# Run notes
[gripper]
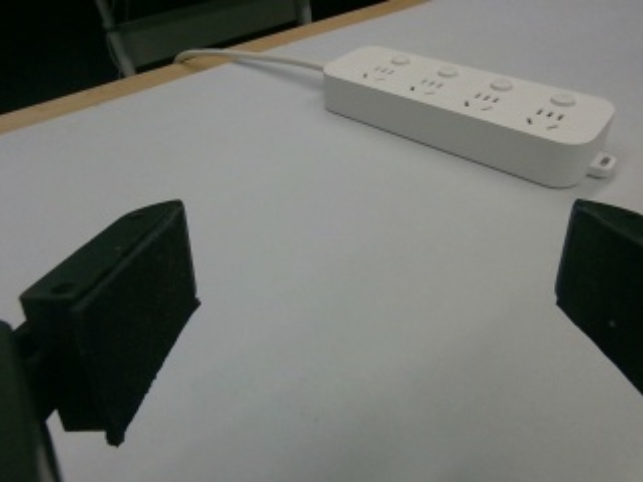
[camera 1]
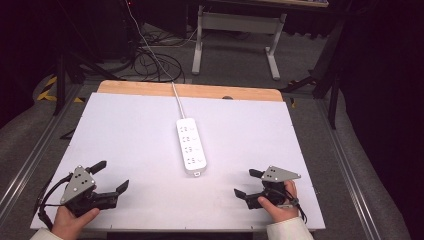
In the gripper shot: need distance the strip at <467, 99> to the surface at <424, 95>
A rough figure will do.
About 28 millimetres apart.
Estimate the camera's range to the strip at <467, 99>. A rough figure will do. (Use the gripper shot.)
286 millimetres.
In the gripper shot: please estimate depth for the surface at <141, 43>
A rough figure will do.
It's 1303 millimetres away.
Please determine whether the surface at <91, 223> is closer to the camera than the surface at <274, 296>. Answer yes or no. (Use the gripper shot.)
No
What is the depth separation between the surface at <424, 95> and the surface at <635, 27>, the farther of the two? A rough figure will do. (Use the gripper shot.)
I'd say 154 millimetres.
